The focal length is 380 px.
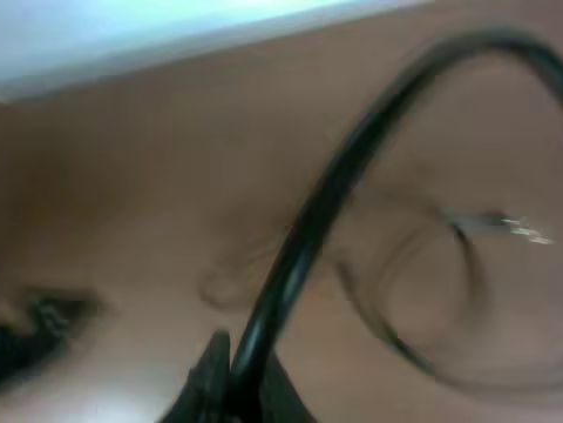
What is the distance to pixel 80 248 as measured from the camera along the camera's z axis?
1.974 feet

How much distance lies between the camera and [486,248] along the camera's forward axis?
0.425 meters

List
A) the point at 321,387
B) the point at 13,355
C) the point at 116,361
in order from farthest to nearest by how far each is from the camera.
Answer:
1. the point at 116,361
2. the point at 321,387
3. the point at 13,355

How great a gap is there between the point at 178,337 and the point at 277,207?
0.221m

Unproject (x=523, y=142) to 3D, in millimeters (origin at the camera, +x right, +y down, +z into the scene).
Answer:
(264, -75, 442)

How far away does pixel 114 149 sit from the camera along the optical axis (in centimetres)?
63.8

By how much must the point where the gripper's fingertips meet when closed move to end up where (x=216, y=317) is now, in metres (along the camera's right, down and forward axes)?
(-0.077, 0.105, 0.402)

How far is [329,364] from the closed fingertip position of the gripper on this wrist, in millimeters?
377

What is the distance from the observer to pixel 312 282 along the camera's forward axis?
0.470 metres

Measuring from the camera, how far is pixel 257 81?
580mm

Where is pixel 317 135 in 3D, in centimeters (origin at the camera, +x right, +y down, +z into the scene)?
(4.7, -10.3, 52.4)

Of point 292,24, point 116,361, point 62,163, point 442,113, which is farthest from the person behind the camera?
point 62,163

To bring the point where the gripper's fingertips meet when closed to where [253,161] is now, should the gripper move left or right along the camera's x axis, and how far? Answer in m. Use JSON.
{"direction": "left", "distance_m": 0.031}

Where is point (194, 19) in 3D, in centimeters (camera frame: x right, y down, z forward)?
(-14.0, -30.8, 59.7)

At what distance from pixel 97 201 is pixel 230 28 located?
14.27 inches

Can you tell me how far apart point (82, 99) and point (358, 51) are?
20.43 inches

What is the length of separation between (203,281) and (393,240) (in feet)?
0.825

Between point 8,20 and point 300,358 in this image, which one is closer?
point 300,358

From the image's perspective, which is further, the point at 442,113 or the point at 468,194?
the point at 442,113

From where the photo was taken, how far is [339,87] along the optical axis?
0.533 meters

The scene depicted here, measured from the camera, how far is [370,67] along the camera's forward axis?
20.74 inches

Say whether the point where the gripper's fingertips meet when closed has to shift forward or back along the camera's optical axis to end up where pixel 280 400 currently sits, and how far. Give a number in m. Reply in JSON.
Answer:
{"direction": "back", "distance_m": 0.033}

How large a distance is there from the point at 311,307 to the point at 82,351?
359 mm

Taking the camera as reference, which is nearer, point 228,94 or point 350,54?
point 350,54

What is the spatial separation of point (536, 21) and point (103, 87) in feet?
2.204

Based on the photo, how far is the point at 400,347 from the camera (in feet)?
1.388

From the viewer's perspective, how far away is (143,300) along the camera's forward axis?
0.537m
